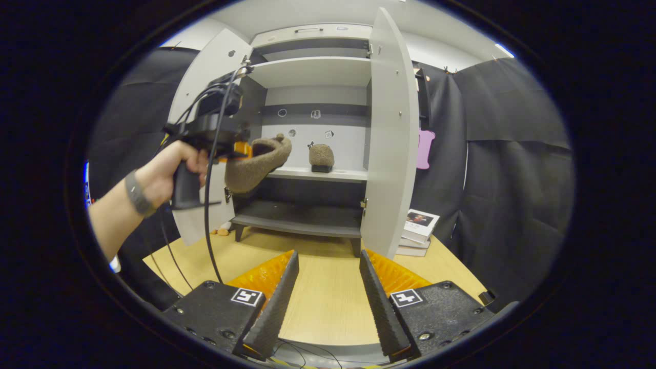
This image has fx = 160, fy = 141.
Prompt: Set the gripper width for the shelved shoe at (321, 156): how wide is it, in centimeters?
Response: 7.1

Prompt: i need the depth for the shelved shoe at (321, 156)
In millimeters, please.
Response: 448

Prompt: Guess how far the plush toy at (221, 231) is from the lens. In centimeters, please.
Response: 58.5

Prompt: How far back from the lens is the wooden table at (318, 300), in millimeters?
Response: 328

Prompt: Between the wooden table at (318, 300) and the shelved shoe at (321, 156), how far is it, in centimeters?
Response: 44.1

